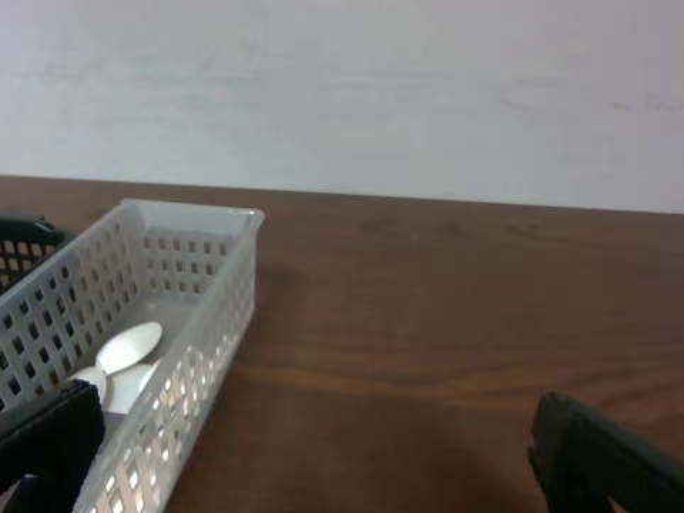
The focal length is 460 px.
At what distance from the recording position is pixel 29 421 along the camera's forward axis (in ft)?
0.25

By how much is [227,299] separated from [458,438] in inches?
6.74

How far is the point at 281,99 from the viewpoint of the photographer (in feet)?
1.82

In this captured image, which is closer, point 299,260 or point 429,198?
point 299,260

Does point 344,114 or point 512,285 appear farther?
point 344,114

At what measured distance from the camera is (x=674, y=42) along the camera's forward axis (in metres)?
0.51

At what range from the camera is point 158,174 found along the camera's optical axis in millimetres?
617

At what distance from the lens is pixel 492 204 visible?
0.61 meters

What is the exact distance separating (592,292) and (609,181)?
0.22 metres

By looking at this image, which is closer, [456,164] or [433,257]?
[433,257]

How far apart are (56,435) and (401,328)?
32.6 cm

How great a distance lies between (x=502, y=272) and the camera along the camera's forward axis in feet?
1.54

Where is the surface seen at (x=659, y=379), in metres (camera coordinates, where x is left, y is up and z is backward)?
(-0.232, -0.090, -0.351)

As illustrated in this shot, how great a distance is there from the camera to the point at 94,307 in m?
0.34

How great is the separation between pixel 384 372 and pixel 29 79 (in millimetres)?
568

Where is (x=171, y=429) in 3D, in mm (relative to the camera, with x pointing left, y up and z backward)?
(85, -86, -226)

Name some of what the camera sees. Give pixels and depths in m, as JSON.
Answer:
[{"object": "pale wall", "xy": [432, 86], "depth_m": 0.541}]

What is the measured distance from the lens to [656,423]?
315 millimetres
